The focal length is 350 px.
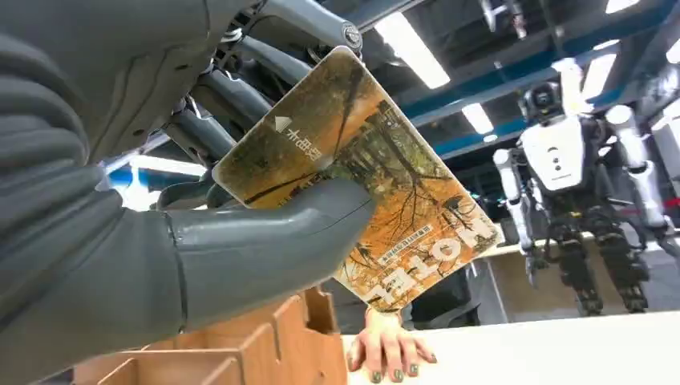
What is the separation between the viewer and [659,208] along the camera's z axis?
1206mm

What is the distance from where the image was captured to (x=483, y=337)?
45.6 cm

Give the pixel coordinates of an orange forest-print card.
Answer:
(377, 200)

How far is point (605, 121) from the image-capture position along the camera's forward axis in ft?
4.38

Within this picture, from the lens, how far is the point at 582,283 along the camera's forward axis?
1.44 meters

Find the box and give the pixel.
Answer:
(240, 353)
